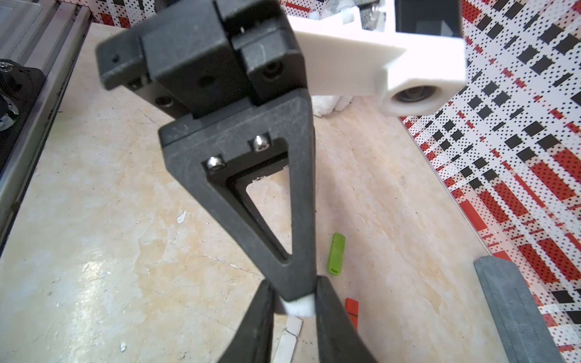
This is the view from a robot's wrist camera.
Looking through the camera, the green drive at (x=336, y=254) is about 0.300 m away.
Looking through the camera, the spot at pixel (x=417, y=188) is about 0.448 m away.
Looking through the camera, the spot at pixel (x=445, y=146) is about 0.526 m away.
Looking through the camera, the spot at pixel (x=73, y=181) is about 0.252 m away.
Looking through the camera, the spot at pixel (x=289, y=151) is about 0.084 m away.
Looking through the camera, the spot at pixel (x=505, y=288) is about 0.333 m away.
